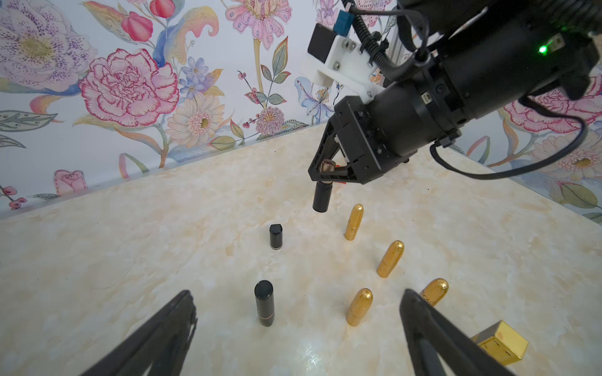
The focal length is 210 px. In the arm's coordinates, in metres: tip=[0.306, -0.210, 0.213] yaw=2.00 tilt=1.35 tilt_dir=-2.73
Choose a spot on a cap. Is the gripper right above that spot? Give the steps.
Cap: pixel (276, 236)
Spot straight below the gripper: below the image
Gap right in the image ≈ -0.024 m
Gap up in the image ≈ 0.163 m
Image right, in the arm's axes = (cos(yaw), sin(yaw)) = (cos(2.00), sin(2.00)) = (-0.416, 0.909)
Image up, in the arm's axes = (-sin(yaw), cos(yaw)) = (-0.909, -0.416)
Move = gap right · image right + gap up · image up = -0.024 · (-0.416, 0.909) + 0.163 · (-0.909, -0.416) = (-0.138, -0.090) m
Goal = tip + move = (0.306, -0.210) + (-0.138, -0.090) = (0.168, -0.300) m
Length of the move = √((-0.138)² + (-0.090)²) = 0.165 m
Lined up (within 0.02 m)? 0.165 ≥ 0.02, so no
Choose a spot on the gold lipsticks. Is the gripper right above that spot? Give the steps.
Gold lipsticks: pixel (353, 221)
Spot straight below the gripper: below the image
Gap right in the image ≈ 0.098 m
Gap up in the image ≈ 0.182 m
Image right, in the arm's axes = (cos(yaw), sin(yaw)) = (cos(2.00), sin(2.00)) = (-0.416, 0.909)
Image up, in the arm's axes = (-sin(yaw), cos(yaw)) = (-0.909, -0.416)
Move = gap right · image right + gap up · image up = 0.098 · (-0.416, 0.909) + 0.182 · (-0.909, -0.416) = (-0.206, 0.013) m
Goal = tip + move = (0.306, -0.210) + (-0.206, 0.013) = (0.100, -0.197) m
Length of the move = √((-0.206)² + 0.013²) = 0.206 m
Lined up (within 0.02 m)? 0.206 ≥ 0.02, so no
